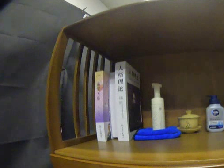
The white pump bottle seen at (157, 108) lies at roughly 17.5 inches from the camera.
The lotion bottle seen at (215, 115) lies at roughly 14.2 inches from the camera.
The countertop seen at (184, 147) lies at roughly 9.4 inches from the camera.
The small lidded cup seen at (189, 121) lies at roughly 15.5 inches from the camera.
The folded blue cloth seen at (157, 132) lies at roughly 14.4 inches from the camera.
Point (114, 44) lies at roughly 20.7 inches from the camera.
